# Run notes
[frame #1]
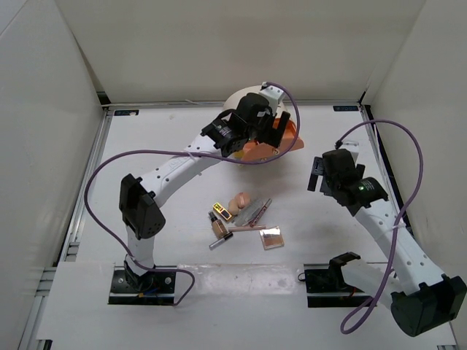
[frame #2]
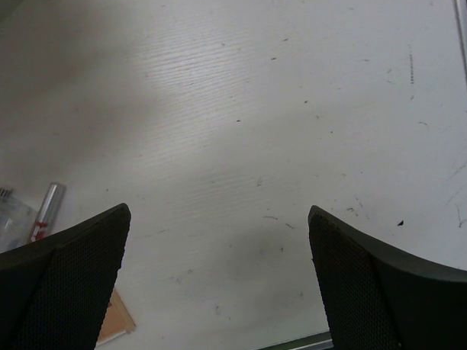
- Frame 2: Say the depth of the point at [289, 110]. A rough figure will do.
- Around 30 cm
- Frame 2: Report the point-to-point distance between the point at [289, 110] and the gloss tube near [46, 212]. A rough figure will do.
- Around 27 cm
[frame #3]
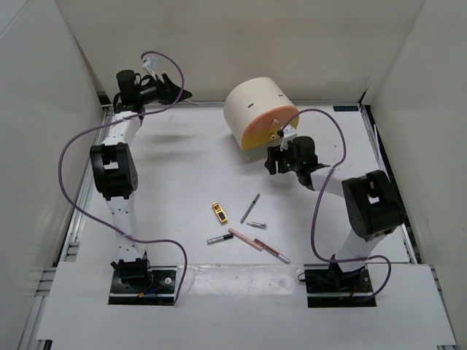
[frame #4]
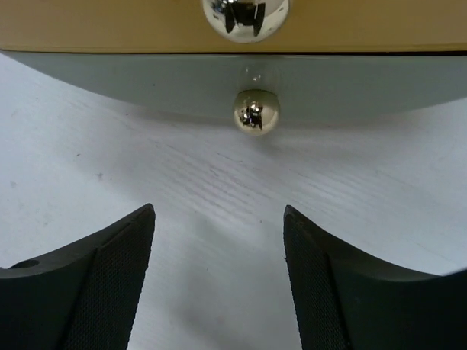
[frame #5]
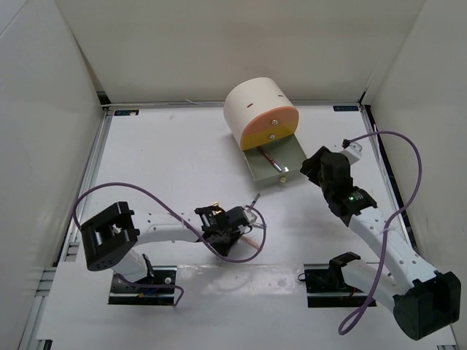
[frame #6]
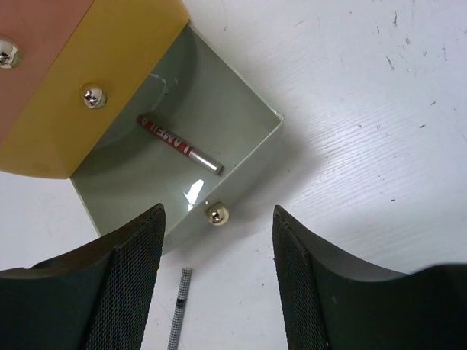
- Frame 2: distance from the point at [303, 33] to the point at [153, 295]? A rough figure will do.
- Around 31 cm
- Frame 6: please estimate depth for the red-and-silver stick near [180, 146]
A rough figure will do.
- Around 35 cm
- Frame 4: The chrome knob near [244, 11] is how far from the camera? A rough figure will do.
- Around 7 cm
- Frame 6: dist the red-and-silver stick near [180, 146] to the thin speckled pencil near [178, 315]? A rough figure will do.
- Around 20 cm
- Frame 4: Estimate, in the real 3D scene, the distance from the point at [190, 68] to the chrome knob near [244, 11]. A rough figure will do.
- Around 6 cm
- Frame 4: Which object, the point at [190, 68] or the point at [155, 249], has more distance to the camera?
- The point at [155, 249]
